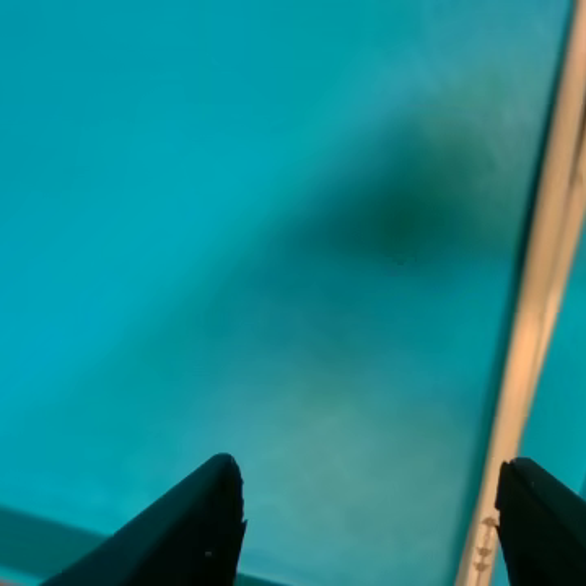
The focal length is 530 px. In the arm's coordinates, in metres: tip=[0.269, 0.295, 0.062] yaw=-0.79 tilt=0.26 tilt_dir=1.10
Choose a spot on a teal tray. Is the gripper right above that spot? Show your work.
Teal tray: at (191, 189)
Going straight down, the gripper lands at: (388, 369)
Gap right in the picture ≈ -0.059 m
Gap up in the picture ≈ 0.053 m
Picture right, in the arm's axes = (cos(yaw), sin(yaw)) = (cos(-0.79), sin(-0.79)) = (0.704, -0.710)
Picture up, in the arm's axes = (-sin(yaw), cos(yaw)) = (0.710, 0.704)
Move = gap right * picture right + gap up * picture up = -0.059 * (0.704, -0.710) + 0.053 * (0.710, 0.704) = (-0.004, 0.079) m
Goal = tip + move = (0.269, 0.295) + (-0.004, 0.079) = (0.265, 0.374) m
Length of the move = sqrt((-0.004)^2 + 0.079^2) = 0.079 m
Lined up (within 0.02 m)? 0.079 >= 0.02, so no
